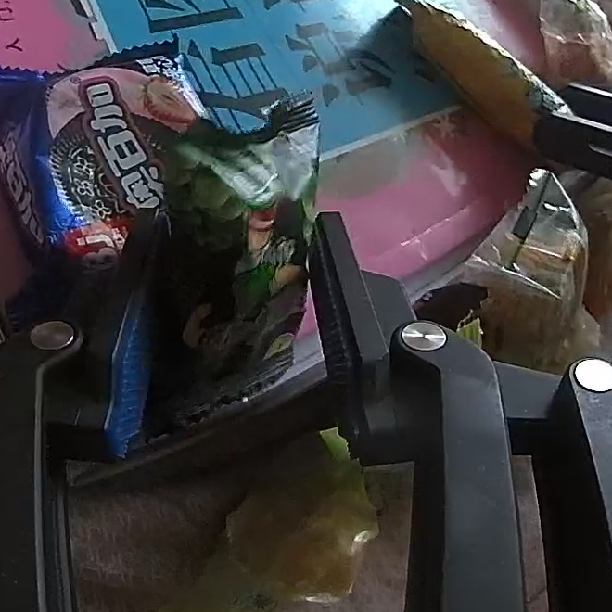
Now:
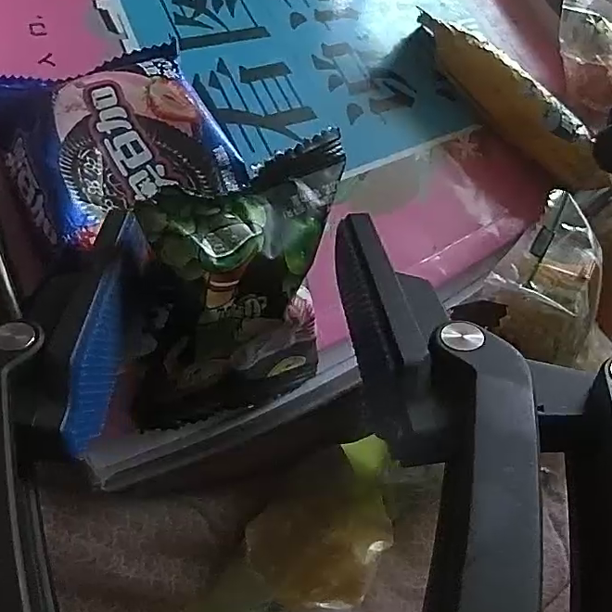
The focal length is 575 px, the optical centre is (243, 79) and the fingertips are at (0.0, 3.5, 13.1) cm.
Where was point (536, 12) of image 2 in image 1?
out of view
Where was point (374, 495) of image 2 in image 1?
[357, 482]
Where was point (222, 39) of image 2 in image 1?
[193, 21]
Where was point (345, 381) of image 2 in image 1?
[314, 374]
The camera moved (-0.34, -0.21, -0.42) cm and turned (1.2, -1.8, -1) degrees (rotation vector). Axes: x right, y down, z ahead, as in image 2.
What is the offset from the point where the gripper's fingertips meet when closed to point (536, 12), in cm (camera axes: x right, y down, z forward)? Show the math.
Match in image 1: out of view, so can't triangulate
Depth ≈ 29.9 cm
Right of the camera ≈ 16.9 cm
Down from the camera ≈ -3.9 cm
From the fingertips = (right, down, depth) - fingertips = (16.9, -3.9, 29.9) - (0.0, 3.5, 13.1) = (16.9, -7.4, 16.8) cm
Between the fingers? no
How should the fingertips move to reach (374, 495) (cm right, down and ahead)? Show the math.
Match in image 1: (357, 482)
Lens distortion: too large to triangulate
Depth ≈ 9.2 cm
Right of the camera ≈ 2.6 cm
Down from the camera ≈ 8.4 cm
From the fingertips = (right, down, depth) - fingertips = (2.6, 8.4, 9.2) - (0.0, 3.5, 13.1) = (2.6, 4.9, -3.9) cm
Between the fingers? no
